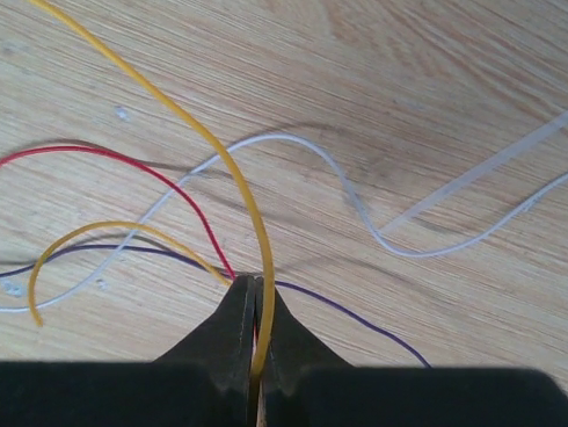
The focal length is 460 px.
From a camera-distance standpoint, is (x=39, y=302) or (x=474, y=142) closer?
(x=474, y=142)

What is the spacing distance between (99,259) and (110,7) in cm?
10.8

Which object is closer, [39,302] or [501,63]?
[501,63]

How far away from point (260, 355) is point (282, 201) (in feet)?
0.39

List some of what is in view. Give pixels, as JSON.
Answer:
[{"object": "translucent zip tie", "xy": [521, 149]}, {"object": "yellow wire", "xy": [238, 172]}]

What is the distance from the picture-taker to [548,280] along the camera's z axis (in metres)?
0.21

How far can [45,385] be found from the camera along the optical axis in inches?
1.25

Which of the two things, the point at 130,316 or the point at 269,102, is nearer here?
the point at 269,102

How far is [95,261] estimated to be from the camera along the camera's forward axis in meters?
0.21

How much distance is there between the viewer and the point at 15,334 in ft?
0.74

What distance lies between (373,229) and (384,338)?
0.197 ft

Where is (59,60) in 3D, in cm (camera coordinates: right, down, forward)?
(-8.7, -5.9, 17.4)

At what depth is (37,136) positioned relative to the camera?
18.6 centimetres

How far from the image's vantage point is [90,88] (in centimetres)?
17.8

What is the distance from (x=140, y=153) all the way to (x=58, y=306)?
0.09 meters

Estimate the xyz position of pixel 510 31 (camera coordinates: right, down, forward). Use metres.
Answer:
(0.082, -0.066, 0.169)

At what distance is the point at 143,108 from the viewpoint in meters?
0.18

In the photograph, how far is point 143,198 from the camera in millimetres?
196
